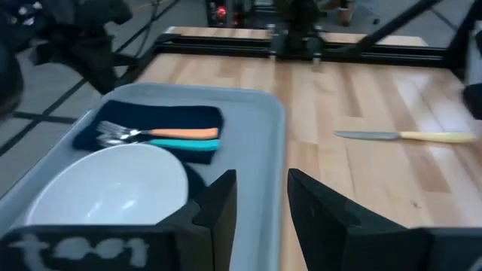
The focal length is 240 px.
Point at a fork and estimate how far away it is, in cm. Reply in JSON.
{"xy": [108, 127], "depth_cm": 41.8}
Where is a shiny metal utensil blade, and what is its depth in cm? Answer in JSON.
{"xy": [370, 135], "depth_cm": 41.6}
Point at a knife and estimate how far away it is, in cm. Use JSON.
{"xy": [446, 138], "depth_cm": 39.7}
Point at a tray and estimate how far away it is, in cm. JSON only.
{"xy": [250, 153], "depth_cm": 39.1}
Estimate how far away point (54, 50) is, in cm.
33.0
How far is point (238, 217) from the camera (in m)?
0.314
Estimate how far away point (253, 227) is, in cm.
30.3
